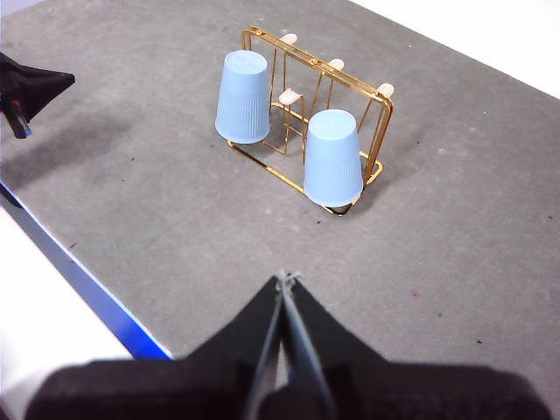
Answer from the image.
- the ribbed blue plastic cup at (241, 117) est. width: 2.6 in
